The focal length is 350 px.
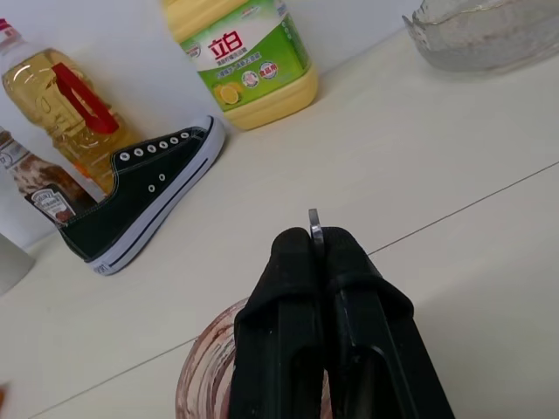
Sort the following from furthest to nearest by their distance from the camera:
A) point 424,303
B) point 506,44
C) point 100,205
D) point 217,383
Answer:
point 100,205, point 506,44, point 424,303, point 217,383

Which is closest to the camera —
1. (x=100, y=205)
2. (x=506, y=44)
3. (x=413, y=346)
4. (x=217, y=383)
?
(x=413, y=346)

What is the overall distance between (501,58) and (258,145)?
0.884 feet

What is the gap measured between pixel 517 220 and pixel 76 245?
0.378 meters

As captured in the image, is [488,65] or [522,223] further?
[488,65]

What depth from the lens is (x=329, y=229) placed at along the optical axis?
0.292 ft

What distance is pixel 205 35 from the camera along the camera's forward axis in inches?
16.02

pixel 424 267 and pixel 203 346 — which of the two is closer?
pixel 203 346

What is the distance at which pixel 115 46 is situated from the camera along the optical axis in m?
0.471

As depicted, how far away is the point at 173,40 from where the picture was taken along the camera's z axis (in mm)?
474

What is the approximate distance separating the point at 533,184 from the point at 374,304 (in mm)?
193

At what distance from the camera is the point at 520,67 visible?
0.292m

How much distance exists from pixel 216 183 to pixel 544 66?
0.336 m

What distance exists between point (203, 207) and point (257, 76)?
7.01 inches

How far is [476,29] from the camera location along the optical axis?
10.77 inches

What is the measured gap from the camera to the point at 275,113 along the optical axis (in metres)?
0.462

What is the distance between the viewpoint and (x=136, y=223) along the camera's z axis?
0.383m

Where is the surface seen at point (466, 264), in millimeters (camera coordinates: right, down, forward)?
(102, 29, 182)

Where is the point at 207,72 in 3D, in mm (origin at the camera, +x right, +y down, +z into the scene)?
(-88, -177, 442)

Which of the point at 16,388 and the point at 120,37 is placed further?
the point at 120,37

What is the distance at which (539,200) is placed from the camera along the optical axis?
189 millimetres

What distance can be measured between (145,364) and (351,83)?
0.394 m

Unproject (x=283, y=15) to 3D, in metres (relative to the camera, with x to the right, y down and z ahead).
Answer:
(0.009, -0.225, 0.394)
